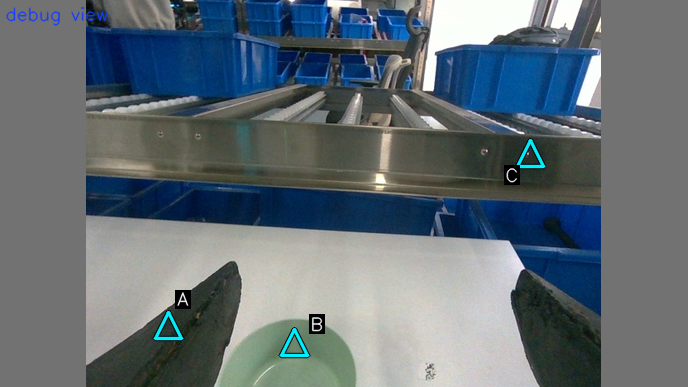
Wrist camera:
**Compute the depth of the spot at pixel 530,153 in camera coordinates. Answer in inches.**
~19.0 in

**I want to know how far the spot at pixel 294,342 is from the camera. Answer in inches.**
~13.5 in

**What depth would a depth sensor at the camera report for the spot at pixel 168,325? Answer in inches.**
~2.8 in

